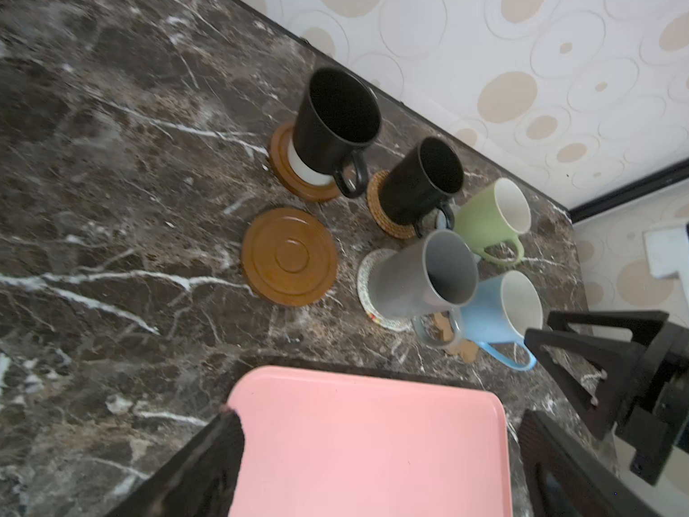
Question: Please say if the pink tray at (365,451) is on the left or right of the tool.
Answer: left

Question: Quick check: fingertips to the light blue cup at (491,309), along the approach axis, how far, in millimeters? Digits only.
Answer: 246

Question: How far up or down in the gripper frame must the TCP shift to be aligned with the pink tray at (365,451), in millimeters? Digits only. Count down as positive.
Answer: +240

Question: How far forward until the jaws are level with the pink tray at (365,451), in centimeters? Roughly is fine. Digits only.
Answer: 15

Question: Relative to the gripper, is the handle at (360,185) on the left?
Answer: yes

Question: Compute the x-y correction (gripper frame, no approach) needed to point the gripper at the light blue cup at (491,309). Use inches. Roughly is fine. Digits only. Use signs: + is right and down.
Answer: (+6, +5)

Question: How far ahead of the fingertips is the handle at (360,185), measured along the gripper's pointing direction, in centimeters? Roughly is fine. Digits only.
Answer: 27

